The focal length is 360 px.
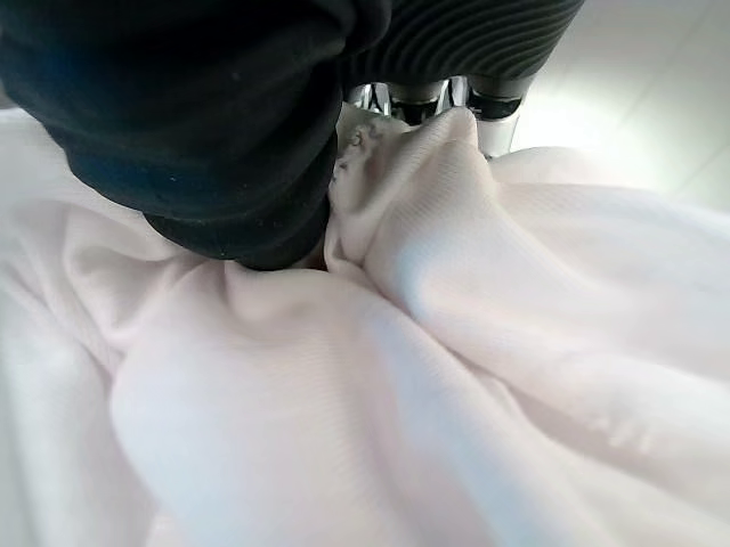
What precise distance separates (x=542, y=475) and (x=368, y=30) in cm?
9.4

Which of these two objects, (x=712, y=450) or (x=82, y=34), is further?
(x=712, y=450)

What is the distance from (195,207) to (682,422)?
11.7 centimetres

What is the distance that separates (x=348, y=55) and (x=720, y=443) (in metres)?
0.12

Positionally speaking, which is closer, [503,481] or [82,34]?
[82,34]

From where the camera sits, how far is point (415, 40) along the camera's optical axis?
0.08 m

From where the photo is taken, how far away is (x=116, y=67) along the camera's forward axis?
0.142 feet

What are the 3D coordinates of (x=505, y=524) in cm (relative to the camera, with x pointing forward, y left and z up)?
(7.7, -3.4, -5.0)

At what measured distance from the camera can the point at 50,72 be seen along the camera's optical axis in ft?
0.14

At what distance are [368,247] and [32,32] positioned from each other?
0.06 m

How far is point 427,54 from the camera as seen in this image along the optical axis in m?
0.08

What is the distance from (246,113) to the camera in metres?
0.05

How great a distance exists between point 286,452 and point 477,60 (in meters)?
0.10

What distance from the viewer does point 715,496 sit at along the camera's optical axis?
8.5cm

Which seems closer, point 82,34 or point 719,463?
point 82,34

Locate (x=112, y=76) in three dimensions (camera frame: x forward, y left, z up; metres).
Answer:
(0.044, 0.029, 0.026)

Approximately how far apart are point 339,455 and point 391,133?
75 mm

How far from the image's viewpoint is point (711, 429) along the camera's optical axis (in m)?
0.08

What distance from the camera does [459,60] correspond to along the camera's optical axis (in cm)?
8.4

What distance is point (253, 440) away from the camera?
82 millimetres

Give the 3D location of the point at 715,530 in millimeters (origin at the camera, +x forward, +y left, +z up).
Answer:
(83, -88, -57)
